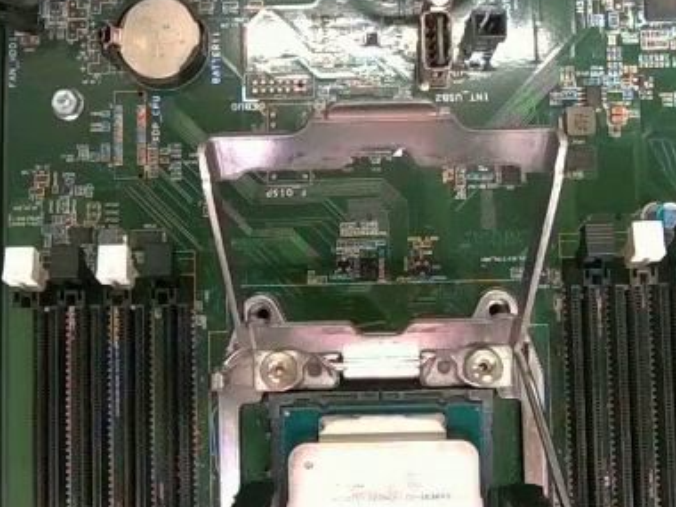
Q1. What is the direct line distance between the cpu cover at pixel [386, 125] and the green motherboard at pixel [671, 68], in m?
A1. ~0.095 metres.

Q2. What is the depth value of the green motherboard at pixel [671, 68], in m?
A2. ~0.167 metres.

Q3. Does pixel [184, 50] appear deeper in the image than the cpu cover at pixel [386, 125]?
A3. Yep.

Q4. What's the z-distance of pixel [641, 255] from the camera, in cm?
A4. ~14.7 centimetres.

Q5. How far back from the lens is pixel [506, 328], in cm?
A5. ~16.3 centimetres.

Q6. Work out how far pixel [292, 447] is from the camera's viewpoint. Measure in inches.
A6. ~6.3 inches.

